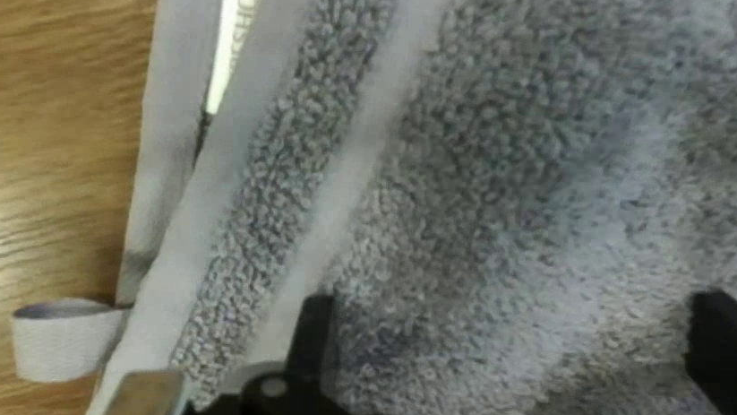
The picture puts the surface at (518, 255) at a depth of 17 cm.
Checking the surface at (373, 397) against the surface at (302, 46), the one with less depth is the surface at (302, 46).
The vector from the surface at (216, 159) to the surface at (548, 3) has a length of 9 cm.
